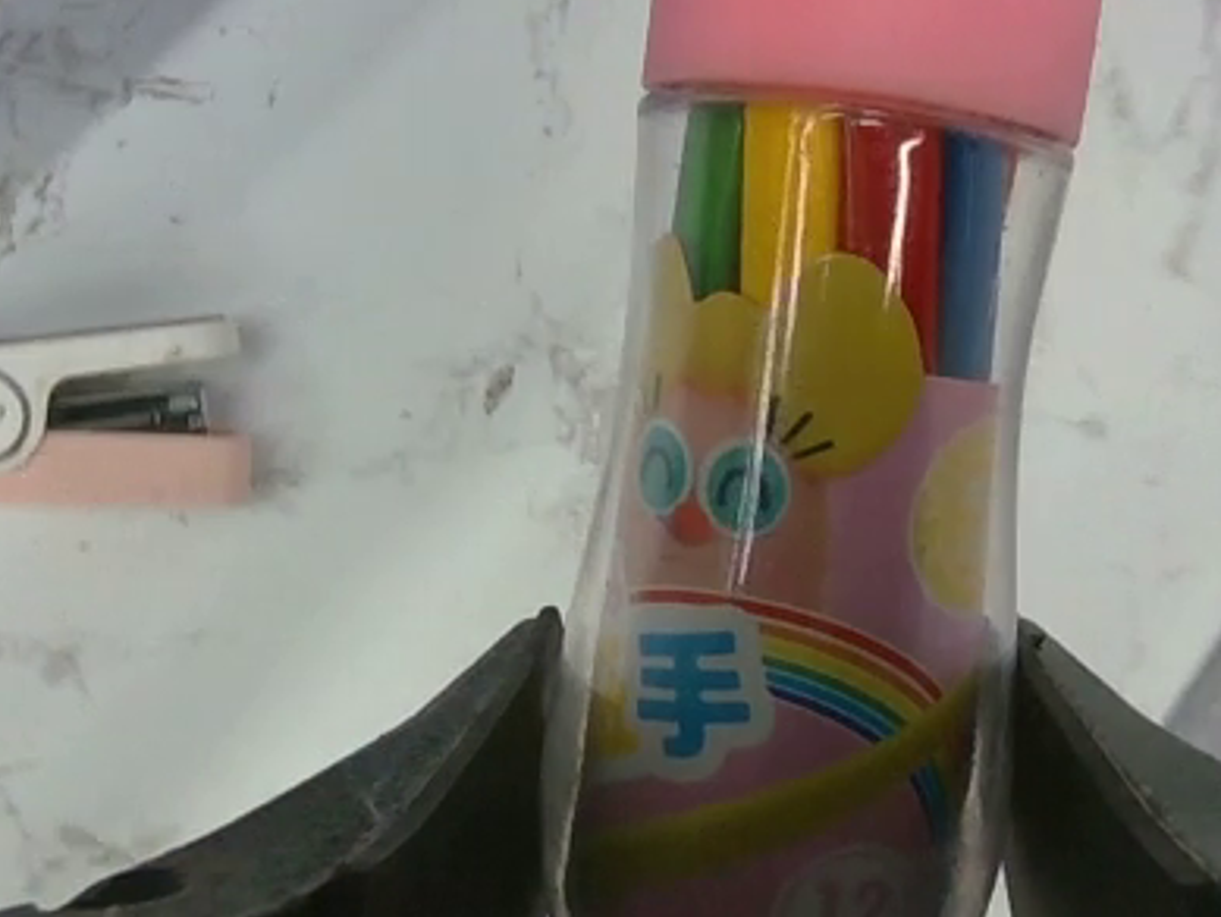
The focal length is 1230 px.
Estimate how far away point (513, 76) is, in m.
0.318
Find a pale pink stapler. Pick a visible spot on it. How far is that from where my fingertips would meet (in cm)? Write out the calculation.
Where the fingertips would meet: pixel (778, 652), depth ≈ 14.9 cm
Pale pink stapler: pixel (92, 416), depth ≈ 25.7 cm
Ahead = object depth - fingertip depth = 25.7 - 14.9 = 10.8 cm
Right of the fingertips ≈ -14.6 cm
Down from the fingertips ≈ -3.4 cm
Total distance = √(ahead² + right² + down²) = √(10.8² + (-14.6)² + (-3.4)²) = 18.5 cm
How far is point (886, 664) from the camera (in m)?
0.107
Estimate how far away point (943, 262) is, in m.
0.104
